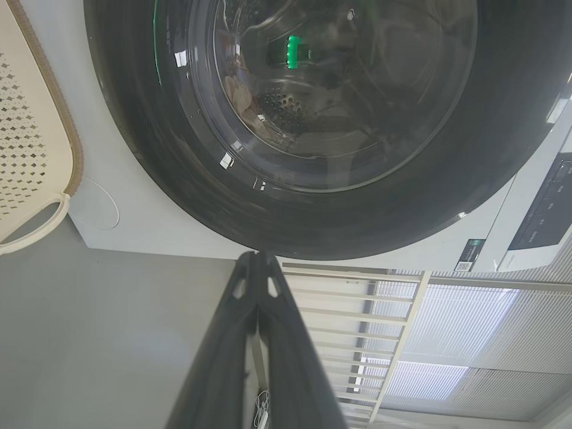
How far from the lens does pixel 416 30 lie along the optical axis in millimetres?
293

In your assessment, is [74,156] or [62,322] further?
[62,322]

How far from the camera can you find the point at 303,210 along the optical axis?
37.7 cm

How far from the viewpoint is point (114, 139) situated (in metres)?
0.374

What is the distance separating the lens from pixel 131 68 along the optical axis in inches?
11.11

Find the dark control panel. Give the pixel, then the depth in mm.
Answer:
[557,196], 361 mm

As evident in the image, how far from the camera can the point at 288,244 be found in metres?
0.380

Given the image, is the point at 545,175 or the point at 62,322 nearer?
the point at 545,175

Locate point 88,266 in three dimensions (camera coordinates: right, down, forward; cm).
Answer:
(-41.0, 10.9, 57.0)

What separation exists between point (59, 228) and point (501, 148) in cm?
65.8

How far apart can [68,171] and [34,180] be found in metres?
0.043

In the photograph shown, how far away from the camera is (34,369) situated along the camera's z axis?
0.436m

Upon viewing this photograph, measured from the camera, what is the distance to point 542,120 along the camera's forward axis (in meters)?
0.254

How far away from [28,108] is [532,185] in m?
0.616

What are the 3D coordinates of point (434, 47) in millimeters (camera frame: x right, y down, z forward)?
(151, -170, 295)

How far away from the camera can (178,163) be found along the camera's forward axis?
34.7cm

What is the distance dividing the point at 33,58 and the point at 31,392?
0.505 m
